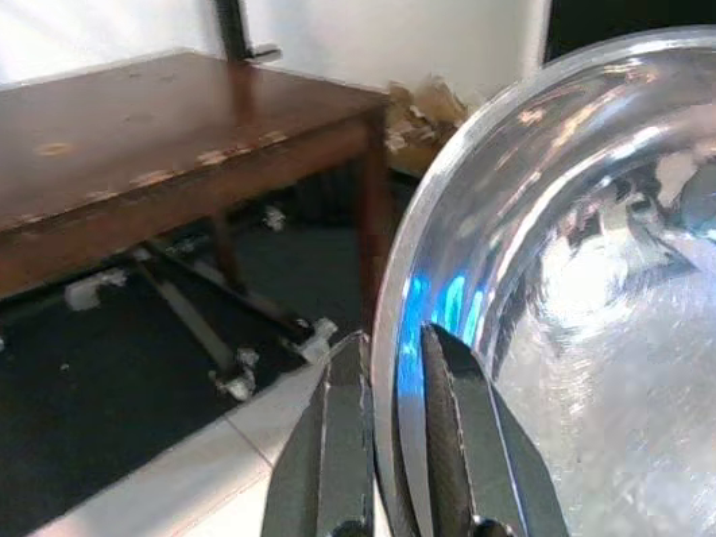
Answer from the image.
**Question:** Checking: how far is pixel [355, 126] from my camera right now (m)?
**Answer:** 0.792 metres.

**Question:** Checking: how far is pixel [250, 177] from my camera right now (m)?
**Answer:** 0.689 metres.

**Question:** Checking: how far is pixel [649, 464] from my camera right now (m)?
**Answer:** 0.123 metres.

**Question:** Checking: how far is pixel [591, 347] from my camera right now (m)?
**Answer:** 0.136 metres.

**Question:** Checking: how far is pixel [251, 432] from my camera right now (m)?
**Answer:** 1.079 metres.

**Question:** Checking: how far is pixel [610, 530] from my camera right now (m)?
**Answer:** 0.115 metres.

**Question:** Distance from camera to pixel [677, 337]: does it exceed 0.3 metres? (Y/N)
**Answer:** N.

